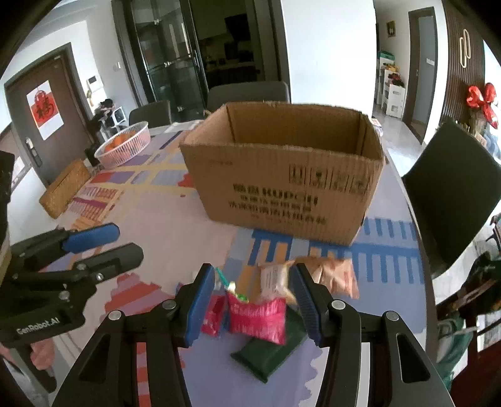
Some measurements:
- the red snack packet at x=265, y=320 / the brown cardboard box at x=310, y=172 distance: 15 cm.
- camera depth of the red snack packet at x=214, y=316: 21 cm.
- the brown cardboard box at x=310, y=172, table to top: 15 cm.
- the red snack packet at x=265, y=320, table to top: 5 cm.
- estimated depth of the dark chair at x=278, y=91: 65 cm.
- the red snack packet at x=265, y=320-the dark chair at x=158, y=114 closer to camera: The red snack packet.
